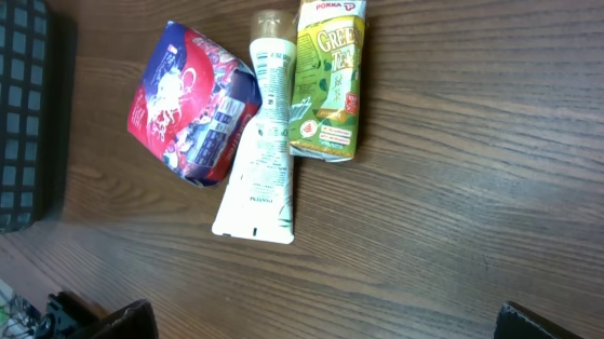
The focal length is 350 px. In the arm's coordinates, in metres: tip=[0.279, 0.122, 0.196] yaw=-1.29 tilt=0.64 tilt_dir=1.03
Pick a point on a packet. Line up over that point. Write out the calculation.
Packet: at (324, 109)
Going straight down, the gripper lands at: (441, 241)
Error right in the picture ≈ -0.082 m
Error up in the picture ≈ 0.105 m
Picture right, in the arm's axes = (cos(yaw), sin(yaw)) = (cos(-1.29), sin(-1.29)) = (0.277, -0.961)
Picture up, in the arm's axes = (-sin(yaw), cos(yaw)) = (0.961, 0.277)
Move = error right × picture right + error up × picture up = -0.082 × (0.277, -0.961) + 0.105 × (0.961, 0.277) = (0.078, 0.108) m
New position = tip + move = (0.279, 0.122) + (0.078, 0.108) = (0.357, 0.230) m
Length of the move = √(0.078² + 0.108²) = 0.133 m
Lined up before the move (within 0.02 m)? 0.133 ≥ 0.02, so no
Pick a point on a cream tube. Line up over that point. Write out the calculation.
Cream tube: at (255, 212)
Going straight down, the gripper lands at: (441, 241)
Error right in the picture ≈ -0.162 m
Error up in the picture ≈ 0.022 m
Picture right, in the arm's axes = (cos(yaw), sin(yaw)) = (cos(-1.29), sin(-1.29)) = (0.277, -0.961)
Picture up, in the arm's axes = (-sin(yaw), cos(yaw)) = (0.961, 0.277)
Move = error right × picture right + error up × picture up = -0.162 × (0.277, -0.961) + 0.022 × (0.961, 0.277) = (-0.024, 0.162) m
New position = tip + move = (0.279, 0.122) + (-0.024, 0.162) = (0.255, 0.284) m
Length of the move = √((-0.024)² + 0.162²) = 0.164 m
Lined up before the move (within 0.02 m)? 0.164 ≥ 0.02, so no
